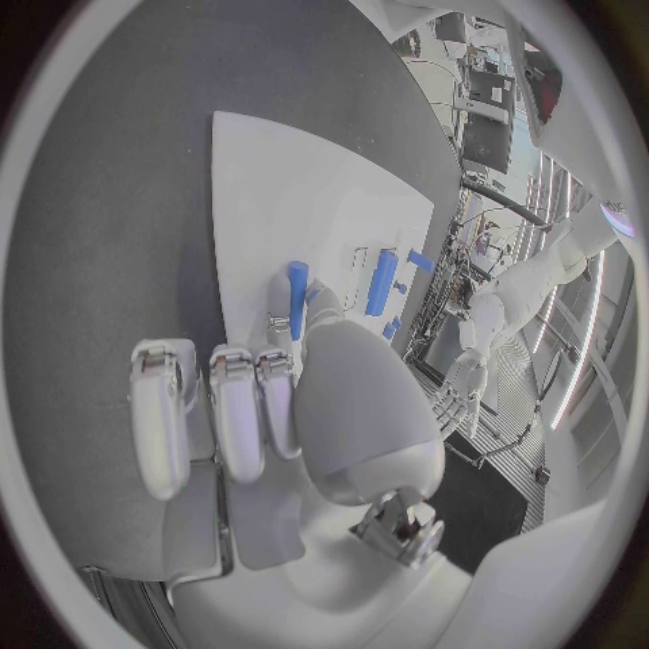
the surface at (387, 146) depth (from camera) = 15.0 cm
the surface at (249, 142) depth (from camera) = 7.6 cm
the surface at (235, 185) depth (from camera) = 8.2 cm
the surface at (176, 265) depth (from camera) = 8.1 cm
the surface at (437, 357) depth (from camera) = 79.2 cm
